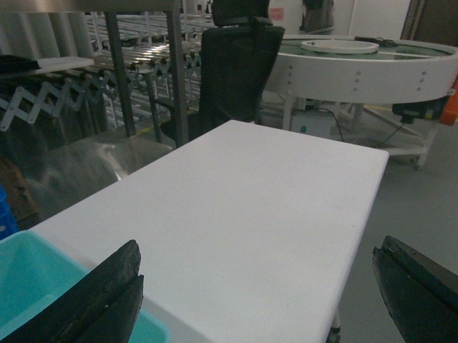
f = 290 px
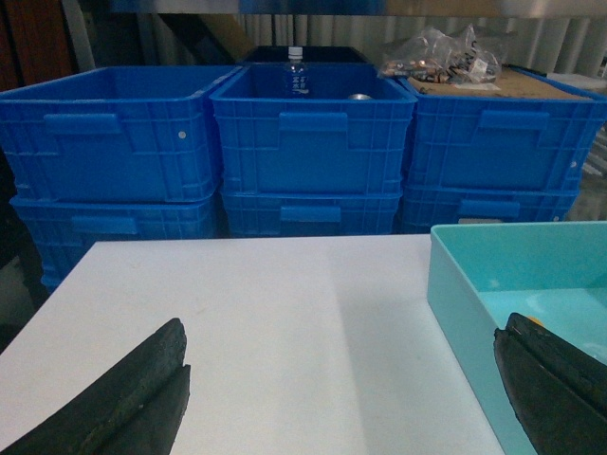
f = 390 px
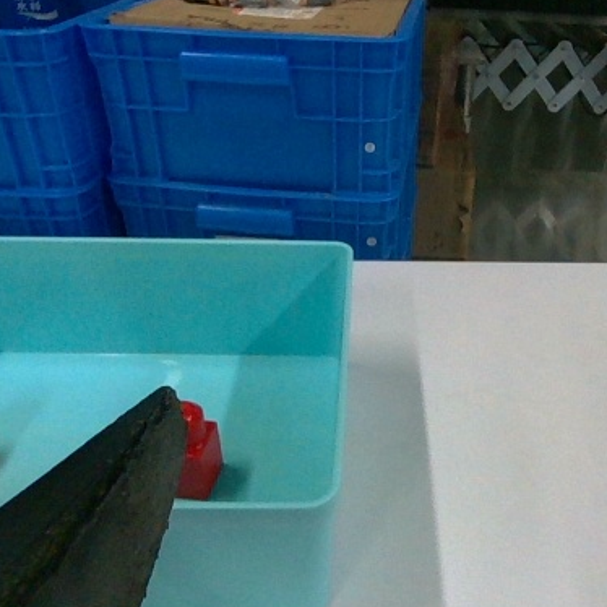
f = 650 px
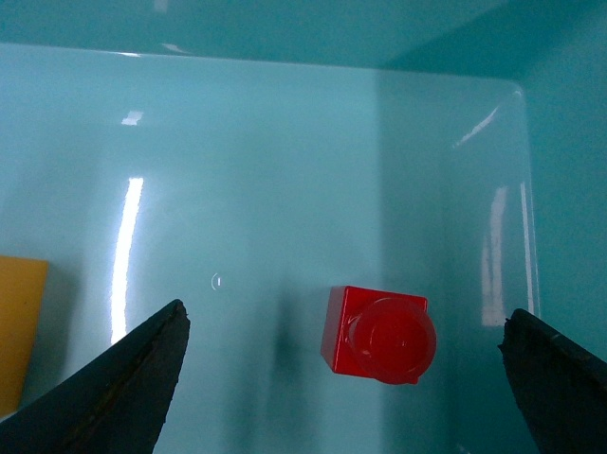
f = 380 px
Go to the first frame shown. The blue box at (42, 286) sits 37 centimeters from the gripper's fingertips.
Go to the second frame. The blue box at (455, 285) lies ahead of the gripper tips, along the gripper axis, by 24 centimeters.
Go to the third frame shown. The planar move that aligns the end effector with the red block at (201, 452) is 12 centimeters to the left and 21 centimeters down.
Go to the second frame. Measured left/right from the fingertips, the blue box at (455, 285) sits 14 centimeters to the right.
